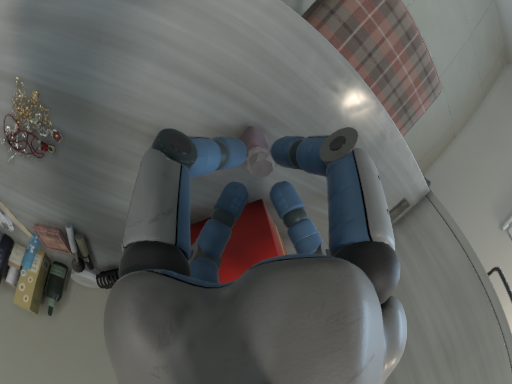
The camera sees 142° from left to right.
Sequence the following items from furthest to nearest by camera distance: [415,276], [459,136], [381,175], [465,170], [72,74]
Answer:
[459,136], [465,170], [415,276], [381,175], [72,74]

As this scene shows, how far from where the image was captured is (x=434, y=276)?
28.4 cm

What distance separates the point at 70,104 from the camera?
0.410 feet

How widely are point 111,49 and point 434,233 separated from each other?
57.2 centimetres

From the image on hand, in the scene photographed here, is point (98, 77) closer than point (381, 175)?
Yes

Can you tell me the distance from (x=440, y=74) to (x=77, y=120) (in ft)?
5.905

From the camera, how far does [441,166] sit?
1420 millimetres

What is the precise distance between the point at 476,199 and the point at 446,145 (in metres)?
0.611

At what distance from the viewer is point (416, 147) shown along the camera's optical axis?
1315mm

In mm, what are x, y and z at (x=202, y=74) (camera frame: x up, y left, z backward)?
(96, 44, -145)

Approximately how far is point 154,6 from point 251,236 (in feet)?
0.788

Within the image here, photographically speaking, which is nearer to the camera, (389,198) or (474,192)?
(389,198)

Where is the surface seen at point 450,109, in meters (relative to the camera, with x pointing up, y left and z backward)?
(0.691, -1.629, -1.075)

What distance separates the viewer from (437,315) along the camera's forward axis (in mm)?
243

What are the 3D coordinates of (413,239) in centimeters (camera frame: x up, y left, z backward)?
(-10.5, -34.7, -35.3)

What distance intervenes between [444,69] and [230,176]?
171.1 cm

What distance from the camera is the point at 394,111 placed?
51.2 cm

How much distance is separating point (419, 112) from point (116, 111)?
819 mm

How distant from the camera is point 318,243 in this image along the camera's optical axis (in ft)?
0.447

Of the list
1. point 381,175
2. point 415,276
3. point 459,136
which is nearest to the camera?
point 381,175

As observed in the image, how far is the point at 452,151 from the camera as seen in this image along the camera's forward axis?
133.2cm

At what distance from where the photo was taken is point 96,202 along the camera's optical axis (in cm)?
21.1

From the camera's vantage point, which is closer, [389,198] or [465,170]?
[389,198]
